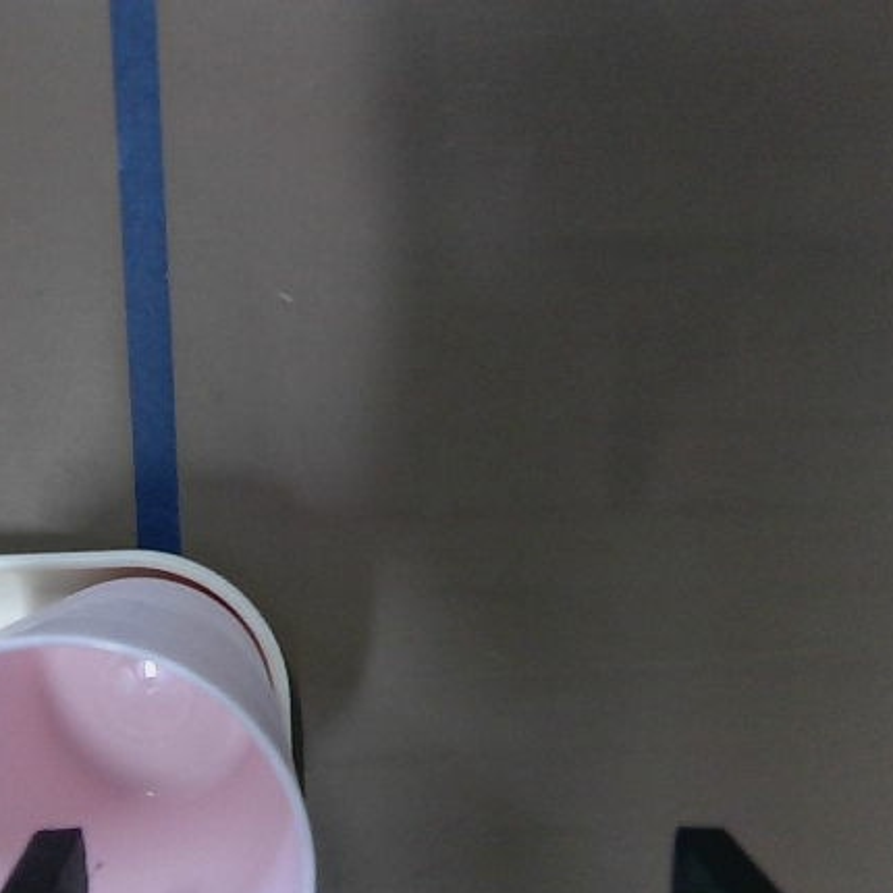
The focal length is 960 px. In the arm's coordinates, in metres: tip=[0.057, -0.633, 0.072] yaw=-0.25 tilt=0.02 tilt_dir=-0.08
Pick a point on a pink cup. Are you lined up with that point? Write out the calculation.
Pink cup: at (123, 717)
Where the gripper would land: (363, 710)
Error right in the image ~ -0.057 m
Error up in the image ~ 0.000 m
Image right, in the arm's axes = (cos(yaw), sin(yaw)) = (cos(-0.25), sin(-0.25)) = (0.969, -0.247)
Image up, in the arm's axes = (-sin(yaw), cos(yaw)) = (0.247, 0.969)
Move = error right * image right + error up * image up = -0.057 * (0.969, -0.247) + 0.000 * (0.247, 0.969) = (-0.055, 0.014) m
Goal = tip + move = (0.057, -0.633) + (-0.055, 0.014) = (0.002, -0.619) m
Length of the move = sqrt((-0.055)**2 + 0.014**2) = 0.057 m
Lined up (within 0.02 m)? 0.057 >= 0.02, so no
